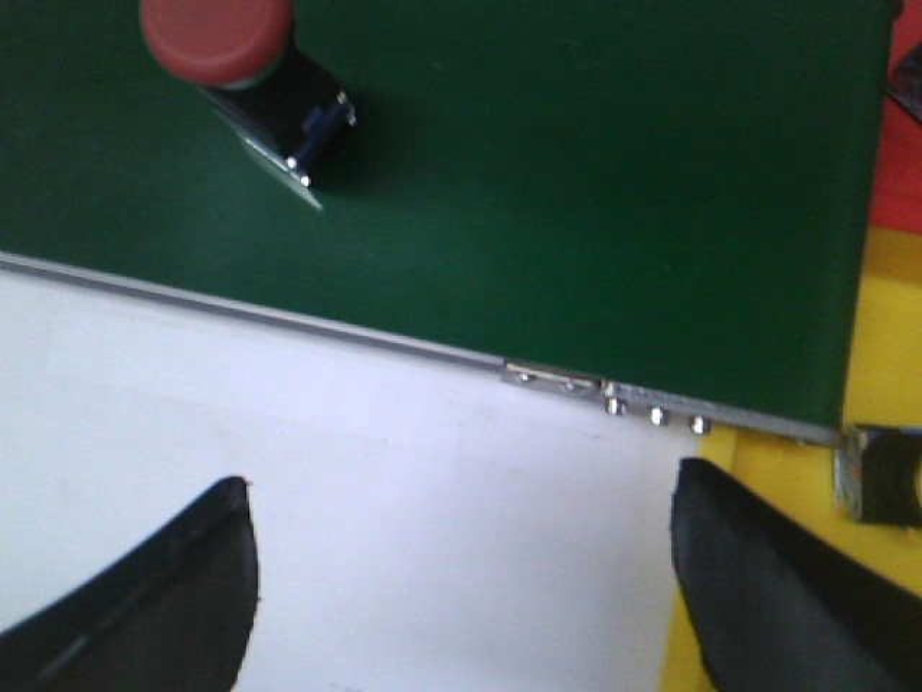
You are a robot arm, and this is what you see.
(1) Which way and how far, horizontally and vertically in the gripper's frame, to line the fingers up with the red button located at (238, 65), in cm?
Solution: 5.8 cm left and 7.0 cm up
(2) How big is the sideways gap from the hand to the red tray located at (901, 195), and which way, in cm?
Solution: 18.7 cm right
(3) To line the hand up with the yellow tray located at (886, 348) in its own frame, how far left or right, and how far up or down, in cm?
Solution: 17.5 cm right and 4.1 cm down
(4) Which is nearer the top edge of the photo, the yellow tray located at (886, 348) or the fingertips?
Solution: the yellow tray located at (886, 348)
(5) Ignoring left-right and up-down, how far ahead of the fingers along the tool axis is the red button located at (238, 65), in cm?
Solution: ~9.0 cm
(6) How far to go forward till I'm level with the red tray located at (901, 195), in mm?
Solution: ~212 mm
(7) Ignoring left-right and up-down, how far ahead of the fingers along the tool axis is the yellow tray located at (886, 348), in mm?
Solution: ~181 mm
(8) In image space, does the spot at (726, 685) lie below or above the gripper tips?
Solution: below
